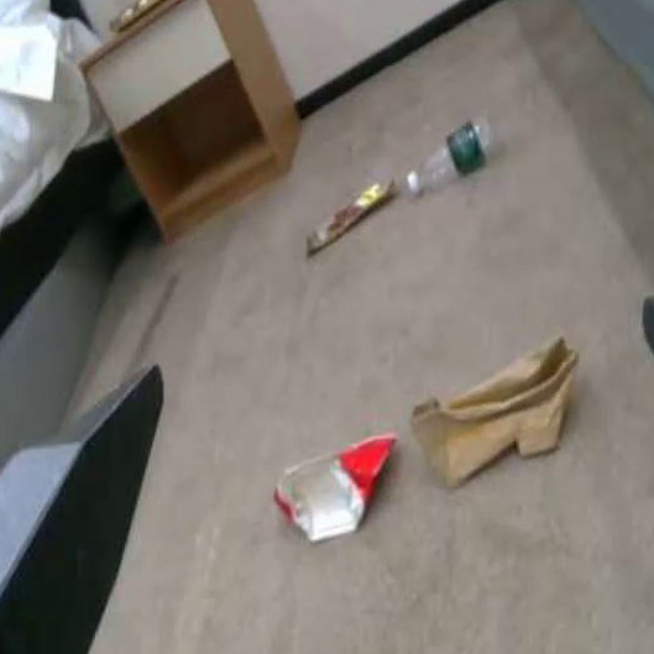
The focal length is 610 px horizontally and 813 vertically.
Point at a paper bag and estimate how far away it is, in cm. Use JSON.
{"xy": [497, 413], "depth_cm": 66.3}
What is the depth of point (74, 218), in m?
1.554
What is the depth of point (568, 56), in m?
1.290
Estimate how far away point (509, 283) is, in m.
0.865
